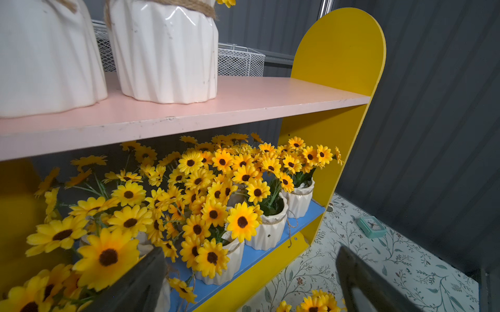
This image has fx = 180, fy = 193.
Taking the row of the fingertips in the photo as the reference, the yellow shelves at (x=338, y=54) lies above it.
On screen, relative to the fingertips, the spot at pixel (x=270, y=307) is lower.
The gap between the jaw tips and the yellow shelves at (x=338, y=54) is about 0.402 meters.
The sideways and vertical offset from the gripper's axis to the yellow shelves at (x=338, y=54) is 0.181 meters to the right and 0.100 meters up.
